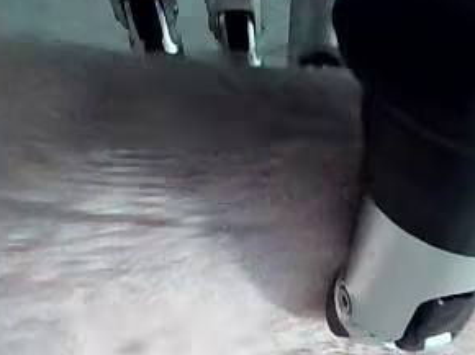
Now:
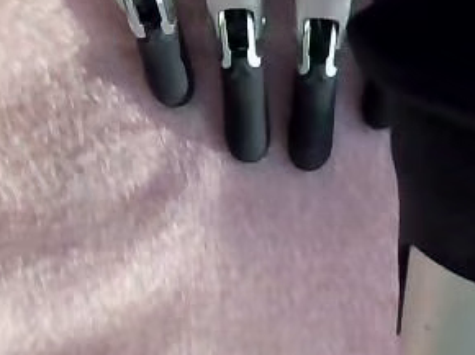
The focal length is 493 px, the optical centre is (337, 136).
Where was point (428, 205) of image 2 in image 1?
on the gripper
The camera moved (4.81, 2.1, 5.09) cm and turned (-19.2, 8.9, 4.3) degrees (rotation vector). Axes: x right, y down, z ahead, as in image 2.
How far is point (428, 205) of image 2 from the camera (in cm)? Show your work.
Match in image 1: it moves with the camera, so can't triangulate
Estimated depth ≈ 6.5 cm
